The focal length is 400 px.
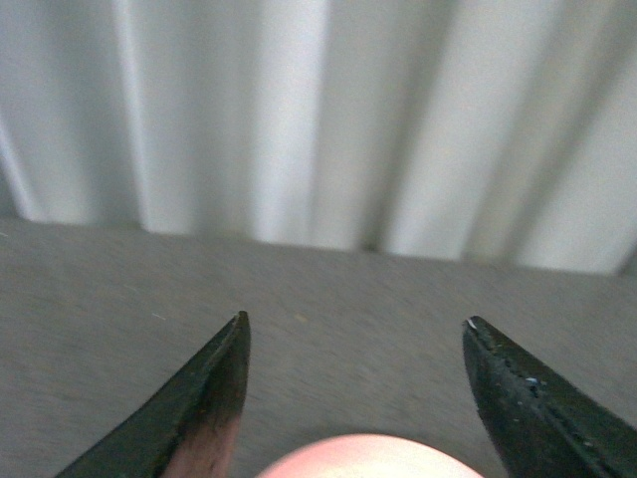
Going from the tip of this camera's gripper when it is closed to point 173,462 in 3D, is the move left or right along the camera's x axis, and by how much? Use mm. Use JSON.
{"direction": "left", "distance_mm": 31}

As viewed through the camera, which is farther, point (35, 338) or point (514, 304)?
point (514, 304)

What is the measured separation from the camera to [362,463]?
27.3 centimetres

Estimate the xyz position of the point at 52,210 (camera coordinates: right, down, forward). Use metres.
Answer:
(-0.324, -0.042, 0.481)

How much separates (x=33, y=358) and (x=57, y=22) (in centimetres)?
30.1

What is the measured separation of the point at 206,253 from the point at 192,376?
0.42 metres

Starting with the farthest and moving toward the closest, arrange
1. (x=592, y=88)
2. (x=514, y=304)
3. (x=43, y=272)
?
(x=514, y=304) → (x=43, y=272) → (x=592, y=88)

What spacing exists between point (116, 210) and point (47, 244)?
85 mm

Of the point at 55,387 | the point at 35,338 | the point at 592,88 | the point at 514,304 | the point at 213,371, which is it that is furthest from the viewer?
the point at 514,304

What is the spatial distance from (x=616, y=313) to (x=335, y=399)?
1.234 ft

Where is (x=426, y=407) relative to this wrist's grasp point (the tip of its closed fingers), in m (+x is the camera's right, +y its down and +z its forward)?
(0.084, 0.117, 0.235)

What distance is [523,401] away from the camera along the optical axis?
7.5cm

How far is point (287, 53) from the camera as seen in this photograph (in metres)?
0.36

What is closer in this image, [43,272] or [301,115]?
[301,115]

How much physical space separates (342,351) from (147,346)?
180mm

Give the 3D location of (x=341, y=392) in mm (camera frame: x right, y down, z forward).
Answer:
(21, 127, 340)

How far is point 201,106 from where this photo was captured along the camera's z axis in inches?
15.83

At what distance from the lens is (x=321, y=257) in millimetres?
502

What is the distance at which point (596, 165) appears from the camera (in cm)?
43.1

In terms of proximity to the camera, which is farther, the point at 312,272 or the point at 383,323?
the point at 312,272

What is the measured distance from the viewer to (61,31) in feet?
1.20

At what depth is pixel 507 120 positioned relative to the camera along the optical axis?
1.260 ft

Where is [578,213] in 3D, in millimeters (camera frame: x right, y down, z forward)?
(308, -37, 464)

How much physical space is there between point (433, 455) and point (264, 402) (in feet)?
0.44

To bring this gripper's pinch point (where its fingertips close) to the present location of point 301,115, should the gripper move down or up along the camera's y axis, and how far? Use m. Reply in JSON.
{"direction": "up", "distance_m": 0.147}

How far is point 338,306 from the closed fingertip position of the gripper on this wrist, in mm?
333

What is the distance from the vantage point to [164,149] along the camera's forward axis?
42.0 centimetres
